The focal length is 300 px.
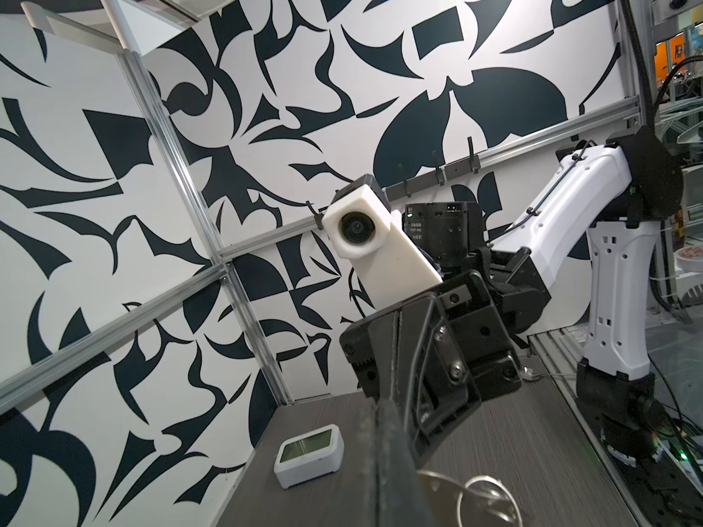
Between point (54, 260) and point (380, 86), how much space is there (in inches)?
26.47

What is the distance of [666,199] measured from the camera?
307mm

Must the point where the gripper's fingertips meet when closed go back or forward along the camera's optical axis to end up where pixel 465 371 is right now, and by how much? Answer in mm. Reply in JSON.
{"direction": "forward", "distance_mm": 71}

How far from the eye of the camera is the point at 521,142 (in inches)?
23.46

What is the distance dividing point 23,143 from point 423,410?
0.726 meters

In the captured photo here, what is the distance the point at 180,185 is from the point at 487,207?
77.3 centimetres

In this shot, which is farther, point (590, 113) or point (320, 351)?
point (320, 351)

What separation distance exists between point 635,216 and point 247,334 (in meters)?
0.889

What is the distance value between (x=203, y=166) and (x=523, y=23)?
797 millimetres

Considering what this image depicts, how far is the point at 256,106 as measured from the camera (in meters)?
0.714

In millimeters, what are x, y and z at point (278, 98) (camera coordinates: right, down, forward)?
(-170, -366, 696)

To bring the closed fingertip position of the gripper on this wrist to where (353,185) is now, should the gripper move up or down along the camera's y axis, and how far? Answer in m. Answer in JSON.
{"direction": "up", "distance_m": 0.092}

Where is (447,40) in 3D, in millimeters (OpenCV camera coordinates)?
(203, -437, 587)

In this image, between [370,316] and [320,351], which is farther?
[320,351]

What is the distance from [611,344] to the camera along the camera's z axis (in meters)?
0.378

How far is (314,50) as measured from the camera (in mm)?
646

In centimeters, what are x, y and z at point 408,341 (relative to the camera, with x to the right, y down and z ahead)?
(3.0, 3.7, 15.1)

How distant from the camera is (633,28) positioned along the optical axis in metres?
0.486

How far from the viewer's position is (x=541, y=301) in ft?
0.849

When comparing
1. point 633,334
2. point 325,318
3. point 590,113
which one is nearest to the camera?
point 633,334

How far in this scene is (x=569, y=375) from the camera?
58.5 cm

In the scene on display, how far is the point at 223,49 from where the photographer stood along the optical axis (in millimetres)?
690

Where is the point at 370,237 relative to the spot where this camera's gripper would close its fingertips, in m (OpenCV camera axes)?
(0.005, -0.062, 0.076)

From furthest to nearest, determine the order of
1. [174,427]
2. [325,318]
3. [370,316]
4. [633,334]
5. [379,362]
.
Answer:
1. [325,318]
2. [174,427]
3. [633,334]
4. [370,316]
5. [379,362]

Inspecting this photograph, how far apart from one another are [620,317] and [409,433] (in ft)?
1.364

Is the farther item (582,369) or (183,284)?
(183,284)

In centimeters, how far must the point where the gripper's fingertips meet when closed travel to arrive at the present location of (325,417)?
76.0
